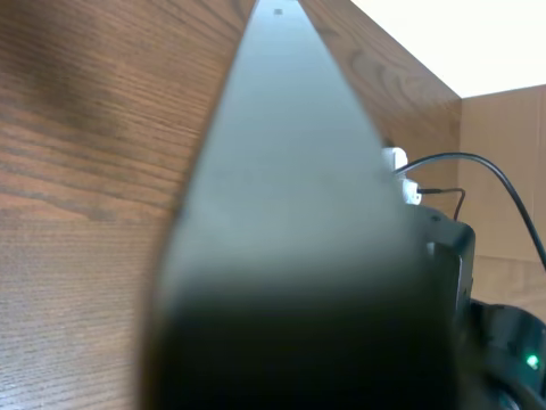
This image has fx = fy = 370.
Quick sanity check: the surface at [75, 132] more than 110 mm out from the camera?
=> Yes
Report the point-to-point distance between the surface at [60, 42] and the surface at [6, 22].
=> 35 mm
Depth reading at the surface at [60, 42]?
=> 273 mm
